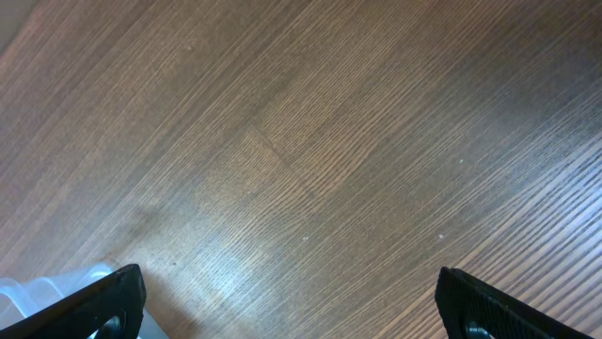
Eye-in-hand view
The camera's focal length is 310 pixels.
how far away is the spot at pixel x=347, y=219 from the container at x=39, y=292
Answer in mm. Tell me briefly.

I get 266 millimetres.

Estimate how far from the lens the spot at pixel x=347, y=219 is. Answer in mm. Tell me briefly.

It's roughly 281 millimetres from the lens.

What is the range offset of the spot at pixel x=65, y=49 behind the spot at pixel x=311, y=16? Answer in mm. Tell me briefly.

50 millimetres, approximately.

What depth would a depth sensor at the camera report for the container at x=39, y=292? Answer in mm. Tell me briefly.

That's 249 millimetres.

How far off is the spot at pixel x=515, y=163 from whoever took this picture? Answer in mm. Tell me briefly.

256 millimetres from the camera.

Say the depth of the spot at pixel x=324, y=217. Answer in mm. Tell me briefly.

285 millimetres from the camera.

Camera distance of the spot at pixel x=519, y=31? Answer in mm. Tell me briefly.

256 millimetres, roughly.

